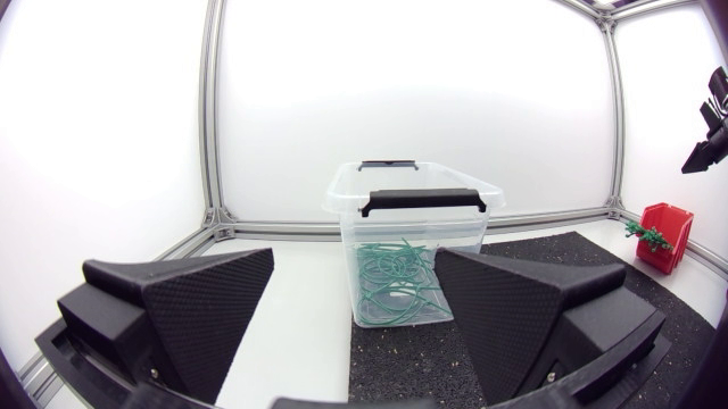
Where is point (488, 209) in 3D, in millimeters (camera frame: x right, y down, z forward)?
(132, 24, 227)

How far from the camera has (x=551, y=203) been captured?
0.62 m

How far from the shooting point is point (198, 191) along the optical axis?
0.56 metres

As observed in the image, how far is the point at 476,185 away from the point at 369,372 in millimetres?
248

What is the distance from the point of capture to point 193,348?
0.05 meters

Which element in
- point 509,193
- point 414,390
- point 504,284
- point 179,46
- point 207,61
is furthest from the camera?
point 509,193

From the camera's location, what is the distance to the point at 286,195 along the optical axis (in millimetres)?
634

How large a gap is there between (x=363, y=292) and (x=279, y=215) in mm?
428

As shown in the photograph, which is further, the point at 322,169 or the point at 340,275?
the point at 322,169

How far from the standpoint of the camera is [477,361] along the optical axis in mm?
66

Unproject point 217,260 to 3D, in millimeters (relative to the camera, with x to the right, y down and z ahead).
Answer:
(-41, 23, 69)

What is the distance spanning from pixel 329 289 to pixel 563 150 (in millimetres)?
764

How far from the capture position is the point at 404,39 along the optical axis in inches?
21.83

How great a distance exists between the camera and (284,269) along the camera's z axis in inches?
18.17

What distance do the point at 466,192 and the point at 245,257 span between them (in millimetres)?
208

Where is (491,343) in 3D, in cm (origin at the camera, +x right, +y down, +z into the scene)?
(4.2, 4.9, 6.0)

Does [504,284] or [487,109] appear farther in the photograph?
[487,109]

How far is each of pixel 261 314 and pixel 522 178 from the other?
2.313 feet

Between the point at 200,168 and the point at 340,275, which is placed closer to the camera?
the point at 340,275

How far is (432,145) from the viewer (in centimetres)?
60.4

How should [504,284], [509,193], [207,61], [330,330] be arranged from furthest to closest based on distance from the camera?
[509,193], [207,61], [330,330], [504,284]

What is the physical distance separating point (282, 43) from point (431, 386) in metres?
0.71

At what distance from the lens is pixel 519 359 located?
0.148 feet
